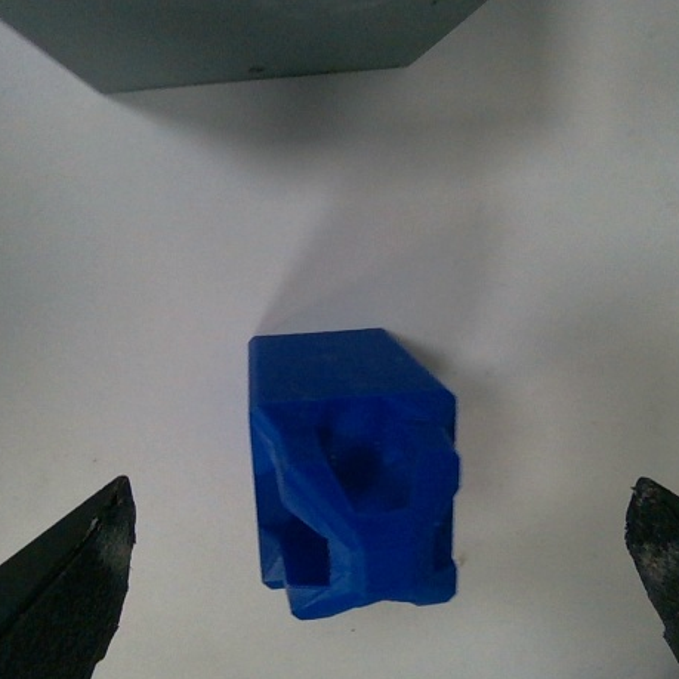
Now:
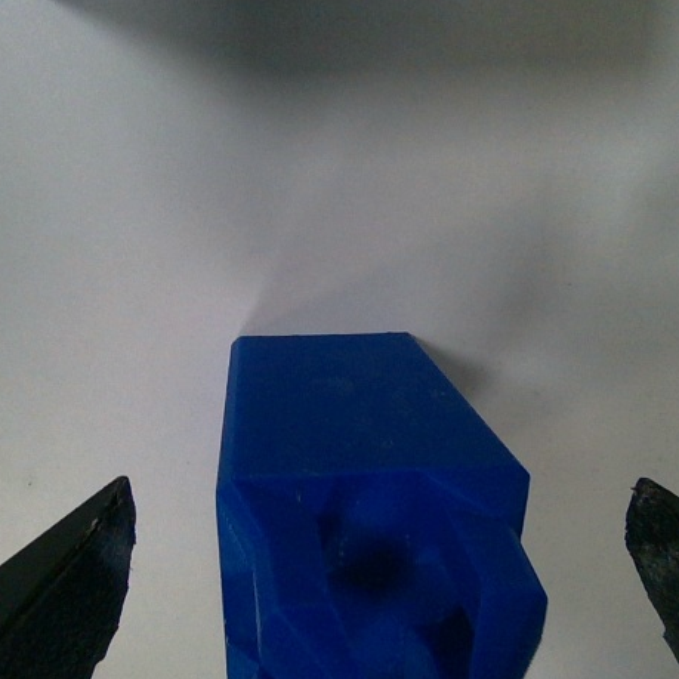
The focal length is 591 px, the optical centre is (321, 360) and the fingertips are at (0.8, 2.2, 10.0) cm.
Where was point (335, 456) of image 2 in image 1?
[325, 390]
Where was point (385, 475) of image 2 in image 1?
[357, 398]
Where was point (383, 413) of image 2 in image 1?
[359, 370]
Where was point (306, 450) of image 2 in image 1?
[306, 388]
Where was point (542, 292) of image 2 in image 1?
[484, 292]
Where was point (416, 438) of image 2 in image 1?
[379, 380]
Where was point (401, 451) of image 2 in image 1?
[368, 386]
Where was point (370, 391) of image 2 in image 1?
[351, 359]
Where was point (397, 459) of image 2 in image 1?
[365, 390]
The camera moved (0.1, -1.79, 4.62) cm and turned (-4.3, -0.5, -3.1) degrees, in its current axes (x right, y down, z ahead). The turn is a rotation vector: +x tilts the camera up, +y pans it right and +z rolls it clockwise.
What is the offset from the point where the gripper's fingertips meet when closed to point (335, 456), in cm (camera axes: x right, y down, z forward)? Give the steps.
Match in image 1: (325, 390)
Lens distortion: small
With the camera's turn undone = (325, 390) rotated by (4.3, 0.5, 3.1) degrees = (330, 346)
Shift in y = 346 - 456 = -110 px
Pixels from centre = 346 - 360 = -14 px
Depth = (focal length · move down - pixels from centre · move ahead) / shift = (591 · (-1.79) - (-14) · 4.62) / (-110) = (-1057.89 - (-64.68)) / (-110) = -993.21 / (-110) = 9.0 cm
Right of the camera = (x - centre x) · depth / focal length = (335 - 321) · 9.0 / 591 = 0.2 cm
Down from the camera = (y - centre y) · depth / focal length = (456 - 360) · 9.0 / 591 = 1.5 cm
From the fingertips = (right, down, depth) - fingertips = (0.2, 1.5, 9.0) - (0.8, 2.2, 10.0) = (-0.6, -0.7, -1.0) cm
Between the fingers? maybe
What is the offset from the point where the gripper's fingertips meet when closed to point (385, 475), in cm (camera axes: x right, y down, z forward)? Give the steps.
Match in image 1: (357, 398)
Lens distortion: small
With the camera's turn undone = (357, 398) rotated by (4.3, 0.5, 3.1) degrees = (361, 356)
Shift in y = 356 - 475 = -119 px
Pixels from centre = 356 - 360 = -4 px
Depth = (focal length · move down - pixels from centre · move ahead) / shift = (591 · (-1.79) - (-4) · 4.62) / (-119) = (-1057.89 - (-18.48)) / (-119) = -1039.41 / (-119) = 8.7 cm
Right of the camera = (x - centre x) · depth / focal length = (385 - 321) · 8.7 / 591 = 0.9 cm
Down from the camera = (y - centre y) · depth / focal length = (475 - 360) · 8.7 / 591 = 1.7 cm
From the fingertips = (right, down, depth) - fingertips = (0.9, 1.7, 8.7) - (0.8, 2.2, 10.0) = (0.1, -0.5, -1.3) cm
Between the fingers? maybe
